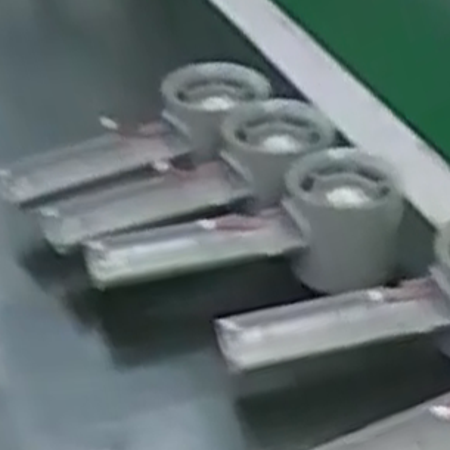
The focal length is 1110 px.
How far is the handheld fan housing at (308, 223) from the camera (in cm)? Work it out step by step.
Edge pixels: (83, 248), (395, 248)
Physical span ~ 16.0 cm
Apparent span = 395 - 83 = 312 px
Depth = focal length * physical span / apparent span = 1110 * 16.0 / 312 = 56.9 cm
